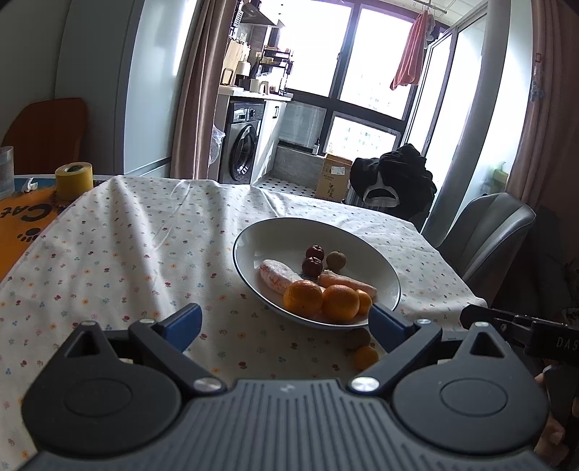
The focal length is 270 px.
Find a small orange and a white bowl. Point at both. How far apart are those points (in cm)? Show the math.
Small orange: at (302, 296), depth ≈ 25.0 cm
White bowl: at (282, 239), depth ≈ 36.9 cm
Offset across the image ≈ 5.8 cm
Depth offset = 36.9 - 25.0 = 11.9 cm
Distance = sqrt(offset across the image^2 + depth offset^2) = sqrt(5.8^2 + 11.9^2) = 13.2 cm
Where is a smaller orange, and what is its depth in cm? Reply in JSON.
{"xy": [364, 357], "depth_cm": 22.7}
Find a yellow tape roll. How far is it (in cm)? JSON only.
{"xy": [73, 177], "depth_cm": 35.6}
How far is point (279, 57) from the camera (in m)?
2.334
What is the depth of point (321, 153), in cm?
279.3
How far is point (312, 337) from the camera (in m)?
0.260
